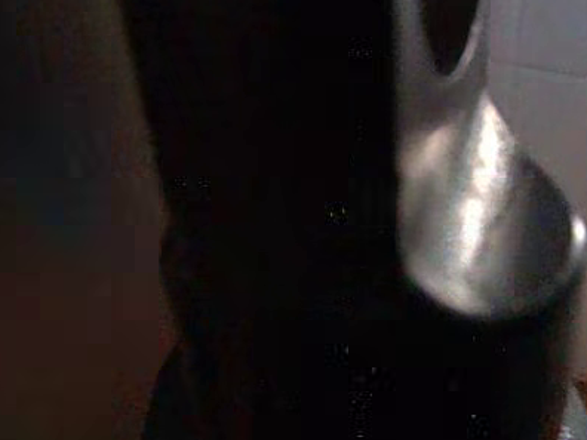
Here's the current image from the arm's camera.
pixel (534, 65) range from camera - 65.2 centimeters
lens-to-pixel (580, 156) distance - 68.1 centimeters
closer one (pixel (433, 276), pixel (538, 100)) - pixel (433, 276)
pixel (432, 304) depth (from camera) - 5.7 centimeters
